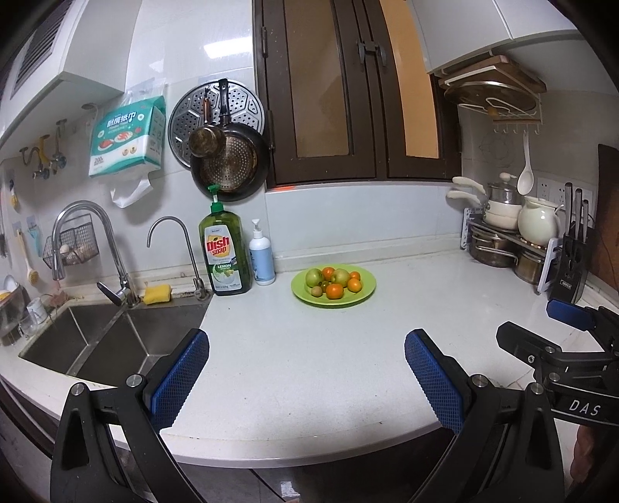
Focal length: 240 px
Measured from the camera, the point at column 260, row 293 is 64 centimetres away.
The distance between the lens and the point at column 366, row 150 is 71 centimetres.
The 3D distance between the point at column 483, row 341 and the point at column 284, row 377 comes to 39 centimetres.
